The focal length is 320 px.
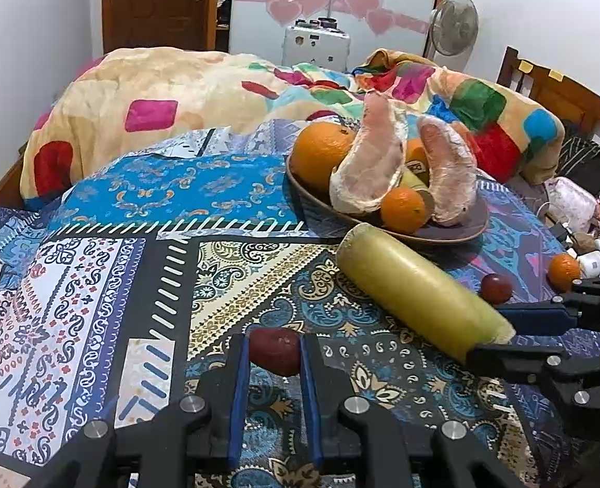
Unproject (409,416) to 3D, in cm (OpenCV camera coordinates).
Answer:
(5.5, 8.2, 13.2)

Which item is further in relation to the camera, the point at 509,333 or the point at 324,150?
the point at 324,150

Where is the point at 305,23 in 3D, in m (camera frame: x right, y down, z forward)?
(0.057, -1.229, 1.474)

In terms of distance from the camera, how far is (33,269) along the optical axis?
0.169 m

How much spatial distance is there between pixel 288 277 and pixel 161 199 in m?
0.131

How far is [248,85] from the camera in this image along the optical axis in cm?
59.0

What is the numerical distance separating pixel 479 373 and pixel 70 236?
284 millimetres

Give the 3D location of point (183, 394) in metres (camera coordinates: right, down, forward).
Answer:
(-0.053, 0.069, 0.128)

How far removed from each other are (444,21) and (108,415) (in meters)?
1.988

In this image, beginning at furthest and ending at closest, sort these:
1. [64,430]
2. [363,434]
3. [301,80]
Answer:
[301,80]
[64,430]
[363,434]

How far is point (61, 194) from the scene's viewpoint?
1.514 feet

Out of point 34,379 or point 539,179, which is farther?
point 539,179

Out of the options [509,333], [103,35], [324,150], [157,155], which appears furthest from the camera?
[103,35]

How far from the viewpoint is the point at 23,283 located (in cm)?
15.9

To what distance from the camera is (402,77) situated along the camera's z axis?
0.899m

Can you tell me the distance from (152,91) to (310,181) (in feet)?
1.519

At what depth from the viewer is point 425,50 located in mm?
1784

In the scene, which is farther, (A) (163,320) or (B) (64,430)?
(A) (163,320)

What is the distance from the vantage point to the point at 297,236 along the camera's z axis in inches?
9.00

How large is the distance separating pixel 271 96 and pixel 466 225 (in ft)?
1.582

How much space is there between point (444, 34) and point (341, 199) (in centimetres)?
182.7

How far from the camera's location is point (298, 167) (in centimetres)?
25.1

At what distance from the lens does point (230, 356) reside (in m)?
0.098
